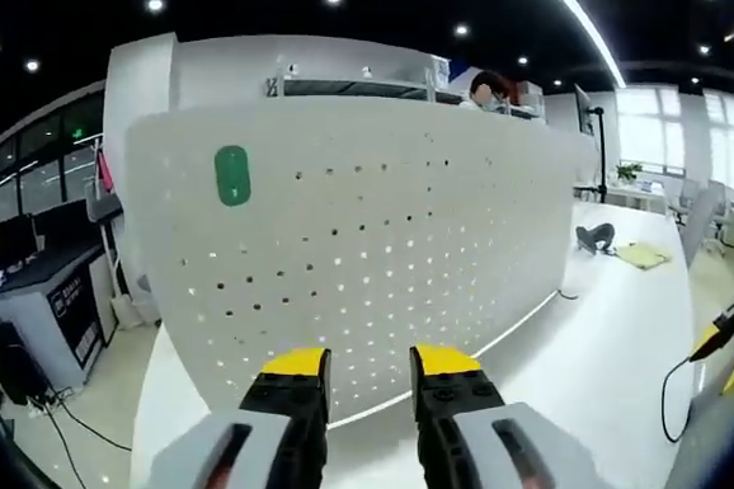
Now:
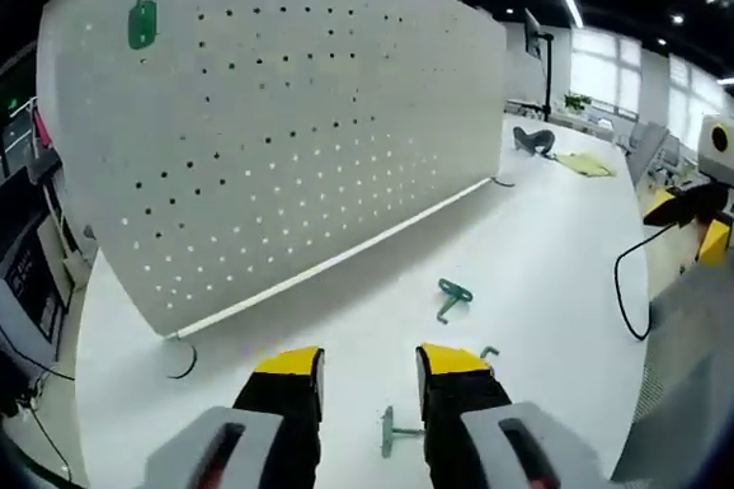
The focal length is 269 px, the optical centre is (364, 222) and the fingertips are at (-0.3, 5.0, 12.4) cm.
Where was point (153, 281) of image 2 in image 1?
[224, 376]
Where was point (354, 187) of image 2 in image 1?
[424, 306]
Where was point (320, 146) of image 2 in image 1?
[392, 267]
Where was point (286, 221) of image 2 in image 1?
[351, 340]
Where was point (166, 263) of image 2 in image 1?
[243, 362]
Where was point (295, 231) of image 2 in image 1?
[358, 350]
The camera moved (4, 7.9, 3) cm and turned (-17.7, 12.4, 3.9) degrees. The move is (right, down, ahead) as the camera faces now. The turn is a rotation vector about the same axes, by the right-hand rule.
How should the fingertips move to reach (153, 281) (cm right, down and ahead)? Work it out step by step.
In image 1: (224, 376)
Lens distortion: too large to triangulate
Depth by eye ≈ 19.9 cm
Right of the camera ≈ -20.9 cm
Down from the camera ≈ 5.8 cm
From the fingertips = (right, down, depth) − fingertips = (-20.9, 5.8, 19.9) − (-0.3, 5.0, 12.4) = (-20.6, 0.8, 7.5) cm
Between the fingers? no
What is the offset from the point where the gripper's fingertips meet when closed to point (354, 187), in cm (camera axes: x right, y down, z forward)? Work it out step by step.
In image 1: (424, 306)
Lens distortion: too large to triangulate
Depth by eye ≈ 32.6 cm
Right of the camera = (x − centre x) × depth / focal length = (354 − 364) × 32.6 / 269 = -1.2 cm
Down from the camera = (y − centre y) × depth / focal length = (187 − 222) × 32.6 / 269 = -4.2 cm
From the fingertips = (right, down, depth) − fingertips = (-1.2, -4.2, 32.6) − (-0.3, 5.0, 12.4) = (-0.9, -9.2, 20.2) cm
Between the fingers? no
